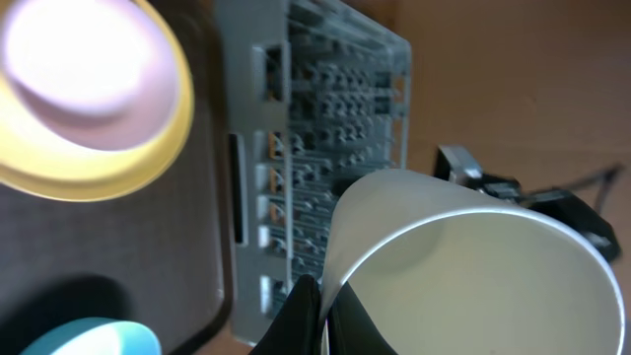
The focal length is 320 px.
[request] Estimate the distance from the camera to point x=413, y=275. Reply in plain English.
[reply] Point x=413, y=275 is at a depth of 14.6 centimeters.
[request] I need to know: is point x=243, y=221 nearer the camera than point x=400, y=58 is?
[reply] yes
[request] Depth-wise, which is further back, point x=24, y=338 or point x=458, y=262? Reply in plain English.
[reply] Out of point x=24, y=338 and point x=458, y=262, the one further from the camera is point x=24, y=338.
[request] distance between point x=132, y=177 and point x=458, y=262? Reply in plain English.
[reply] Straight-line distance, point x=132, y=177 to point x=458, y=262: 29.0 centimeters.
[request] How far away does point x=200, y=270 sit from the point where this was shot? Reply in plain English.
[reply] The distance between the lens and point x=200, y=270 is 40.2 centimeters.
[request] Camera-to-point x=132, y=177 range? Reply in plain English.
[reply] The distance from the camera to point x=132, y=177 is 30.2 centimeters.
[request] Kindly provide the distance between point x=200, y=270 and point x=243, y=221. Reply in plain English.
[reply] The distance from point x=200, y=270 to point x=243, y=221 is 8.0 centimeters.
